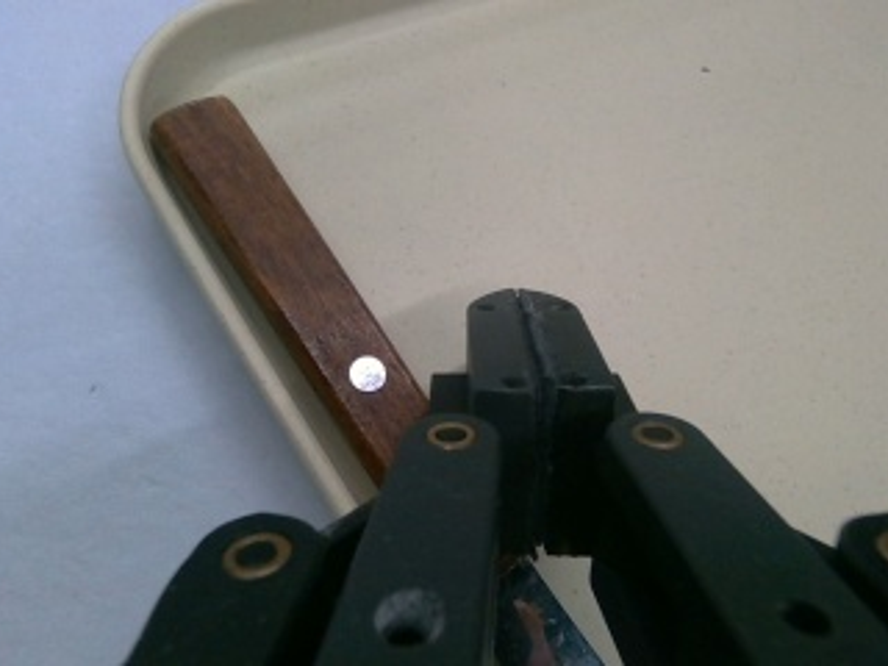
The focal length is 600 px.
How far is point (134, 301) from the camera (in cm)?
10.7
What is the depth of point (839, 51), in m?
0.187
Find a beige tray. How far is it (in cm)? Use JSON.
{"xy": [767, 209], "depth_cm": 15.1}
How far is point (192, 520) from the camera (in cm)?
9.5
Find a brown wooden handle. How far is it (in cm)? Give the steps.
Position in the image: (284, 262)
Edge pixels: (263, 303), (334, 255)
Span in the image = sqrt((334 - 263)^2 + (303 - 255)^2) = 86 px
True span ≈ 1.5 cm
Distance = focal length * true span / span in the image = 600 * 1.5 / 86 = 10.5 cm
